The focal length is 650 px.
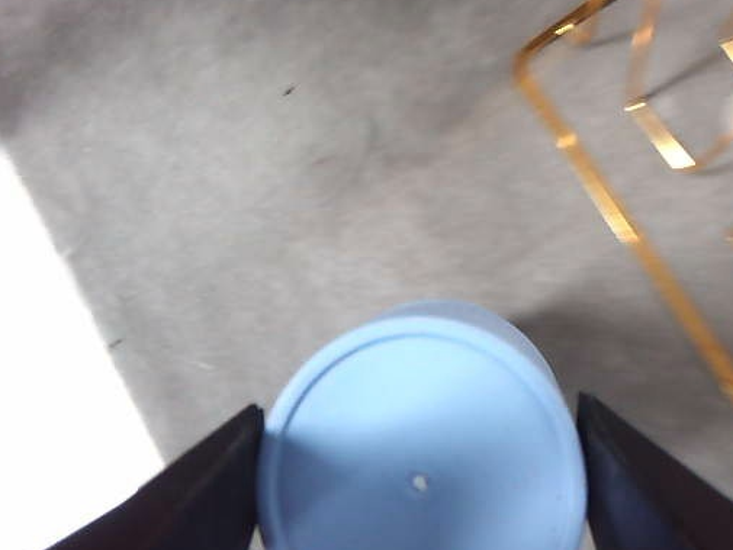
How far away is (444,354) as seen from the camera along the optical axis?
107 millimetres

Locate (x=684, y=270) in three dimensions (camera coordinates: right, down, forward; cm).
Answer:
(14.6, -0.2, 29.1)

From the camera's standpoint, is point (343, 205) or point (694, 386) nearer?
point (694, 386)

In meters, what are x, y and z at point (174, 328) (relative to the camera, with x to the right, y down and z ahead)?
(-0.099, 0.028, 0.348)

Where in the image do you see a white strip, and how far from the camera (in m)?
[28,401], 0.362 m

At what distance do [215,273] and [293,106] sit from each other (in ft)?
0.317

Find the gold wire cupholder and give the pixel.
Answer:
[616, 211]

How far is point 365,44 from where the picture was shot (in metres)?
0.342

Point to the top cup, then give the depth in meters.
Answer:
[420, 478], 0.108 meters

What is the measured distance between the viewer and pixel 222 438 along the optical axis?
0.343 ft

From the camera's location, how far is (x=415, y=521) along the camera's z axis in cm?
10.7

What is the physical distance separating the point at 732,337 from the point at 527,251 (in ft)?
0.322

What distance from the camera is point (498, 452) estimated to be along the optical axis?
104 mm

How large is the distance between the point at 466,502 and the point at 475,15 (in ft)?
0.929

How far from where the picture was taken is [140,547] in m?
0.078

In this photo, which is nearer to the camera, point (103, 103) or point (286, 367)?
point (286, 367)

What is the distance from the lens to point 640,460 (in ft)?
0.303

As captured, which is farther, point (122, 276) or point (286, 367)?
point (122, 276)

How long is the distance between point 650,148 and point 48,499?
1.145ft

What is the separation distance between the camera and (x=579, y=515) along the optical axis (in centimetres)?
9.7
